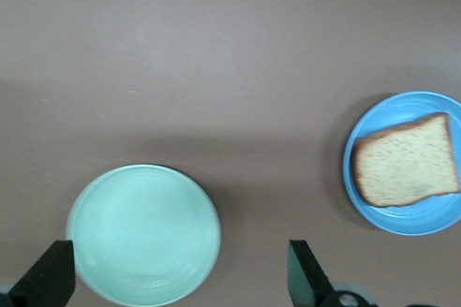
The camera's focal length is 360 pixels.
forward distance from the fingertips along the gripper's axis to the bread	316 mm.
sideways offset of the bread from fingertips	Right 274 mm.
